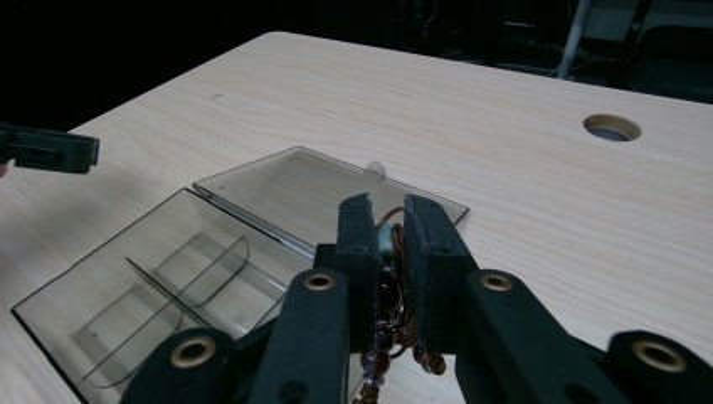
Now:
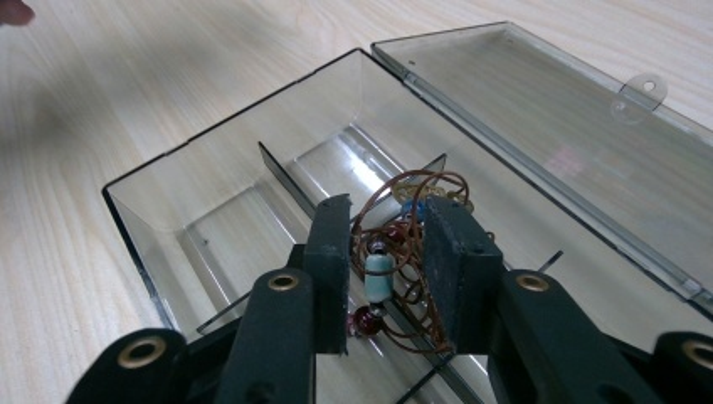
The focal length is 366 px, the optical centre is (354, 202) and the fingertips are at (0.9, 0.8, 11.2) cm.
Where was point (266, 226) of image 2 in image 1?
[141, 314]
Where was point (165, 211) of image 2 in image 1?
[60, 321]
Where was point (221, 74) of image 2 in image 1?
[104, 222]
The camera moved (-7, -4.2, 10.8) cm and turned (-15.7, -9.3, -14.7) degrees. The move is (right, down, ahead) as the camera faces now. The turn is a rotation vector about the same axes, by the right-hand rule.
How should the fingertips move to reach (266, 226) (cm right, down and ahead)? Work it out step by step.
Match in image 1: (141, 314)
Lens distortion: small
Without the rotation = (141, 314) rotated by (15.7, 9.3, 14.7) degrees = (211, 163)
Shift in y = 163 − 226 = -63 px
Pixels from centre = 163 − 202 = -39 px
Depth = (focal length × move down − pixels from centre × move ahead) ÷ shift = (366 × (-4.2) − (-39) × 10.8) ÷ (-63) = (-1537.2 − (-421.2)) ÷ (-63) = -1116 ÷ (-63) = 17.7 cm
Right of the camera = (x − centre x) × depth ÷ focal length = (266 − 354) × 17.7 ÷ 366 = -4.3 cm
Down from the camera = (y − centre y) × depth ÷ focal length = (226 − 202) × 17.7 ÷ 366 = 1.2 cm
From the fingertips = (right, down, depth) − fingertips = (-4.3, 1.2, 17.7) − (0.9, 0.8, 11.2) = (-5.2, 0.4, 6.5) cm
Would closing now pinch that exact spot? no
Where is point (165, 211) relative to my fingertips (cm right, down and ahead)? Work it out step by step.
Match in image 1: (60, 321)
Lens distortion: small
Without the rotation = (60, 321) rotated by (15.7, 9.3, 14.7) degrees = (146, 150)
Shift in y = 150 − 211 = -61 px
Pixels from centre = 150 − 202 = -52 px
Depth = (focal length × move down − pixels from centre × move ahead) ÷ shift = (366 × (-4.2) − (-52) × 10.8) ÷ (-61) = (-1537.2 − (-561.6)) ÷ (-61) = -975.6 ÷ (-61) = 16.0 cm
Right of the camera = (x − centre x) × depth ÷ focal length = (165 − 354) × 16.0 ÷ 366 = -8.3 cm
Down from the camera = (y − centre y) × depth ÷ focal length = (211 − 202) × 16.0 ÷ 366 = 0.4 cm
From the fingertips = (right, down, depth) − fingertips = (-8.3, 0.4, 16.0) − (0.9, 0.8, 11.2) = (-9.2, -0.4, 4.8) cm
Would closing now pinch that exact spot? no
